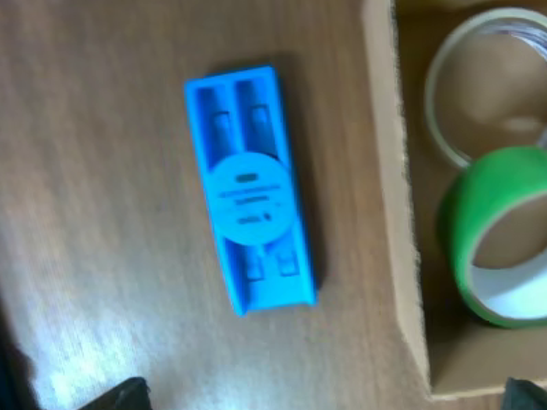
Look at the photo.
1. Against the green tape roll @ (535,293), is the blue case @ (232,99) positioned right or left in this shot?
left
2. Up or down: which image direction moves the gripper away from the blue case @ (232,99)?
down
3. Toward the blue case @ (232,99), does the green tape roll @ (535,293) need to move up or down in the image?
up
